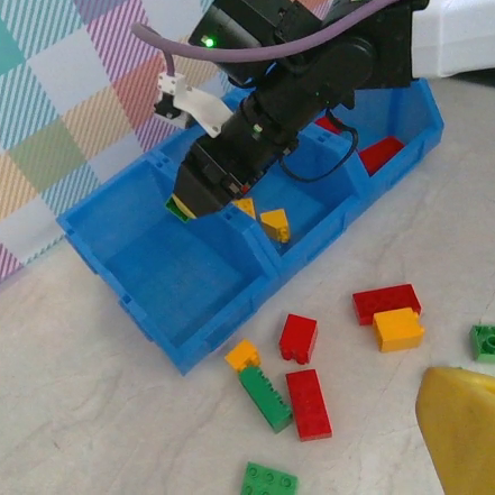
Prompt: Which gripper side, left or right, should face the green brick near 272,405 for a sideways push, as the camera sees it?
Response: right

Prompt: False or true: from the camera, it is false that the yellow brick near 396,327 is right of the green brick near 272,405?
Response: false

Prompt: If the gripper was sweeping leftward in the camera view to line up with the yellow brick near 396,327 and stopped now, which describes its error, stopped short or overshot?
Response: overshot

